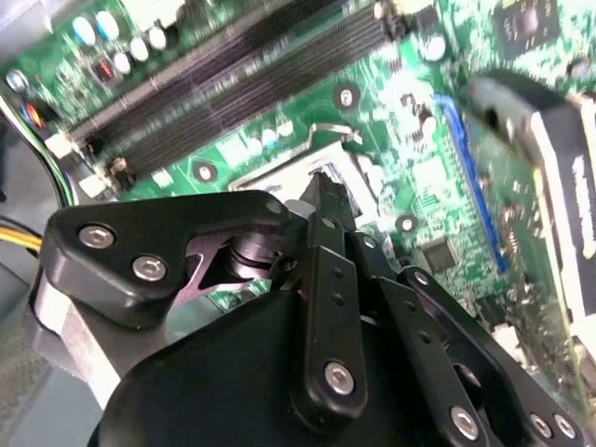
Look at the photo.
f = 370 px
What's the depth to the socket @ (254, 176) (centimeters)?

Maybe 18.0 cm.

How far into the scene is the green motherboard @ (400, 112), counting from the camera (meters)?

About 0.161 m.

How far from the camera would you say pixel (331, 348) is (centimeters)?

About 6.9 cm from the camera.

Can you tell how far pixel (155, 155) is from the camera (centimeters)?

Looks like 17.1 cm.

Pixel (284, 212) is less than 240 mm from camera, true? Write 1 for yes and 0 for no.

1

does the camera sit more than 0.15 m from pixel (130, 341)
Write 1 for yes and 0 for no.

0

